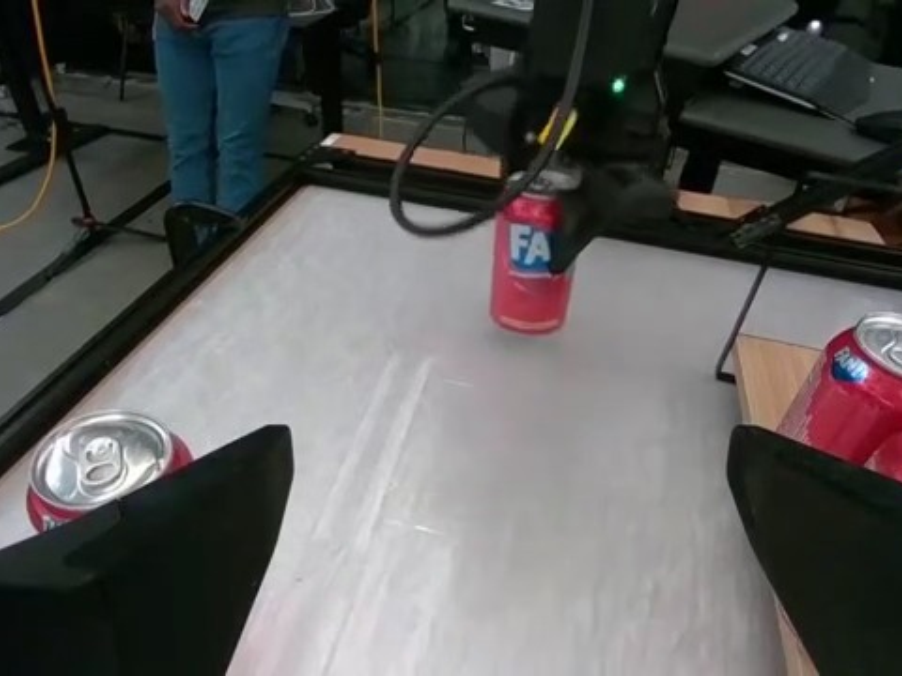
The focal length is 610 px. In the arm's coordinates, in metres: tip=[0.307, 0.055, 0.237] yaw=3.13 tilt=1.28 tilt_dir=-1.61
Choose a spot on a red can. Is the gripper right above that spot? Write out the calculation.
Red can: at (530, 275)
Spot straight below the gripper: below the picture
Error right in the picture ≈ 0.063 m
Error up in the picture ≈ 0.324 m
Picture right, in the arm's axes = (cos(yaw), sin(yaw)) = (cos(3.13), sin(3.13)) = (-1.000, 0.012)
Picture up, in the arm's axes = (-sin(yaw), cos(yaw)) = (-0.012, -1.000)
Move = error right · picture right + error up · picture up = 0.063 · (-1.000, 0.012) + 0.324 · (-0.012, -1.000) = (-0.067, -0.323) m
Goal = tip + move = (0.307, 0.055) + (-0.067, -0.323) = (0.240, -0.268) m
Distance to move = √((-0.067)² + (-0.323)²) = 0.330 m
Lined up (within 0.02 m)? 0.330 ≥ 0.02, so no
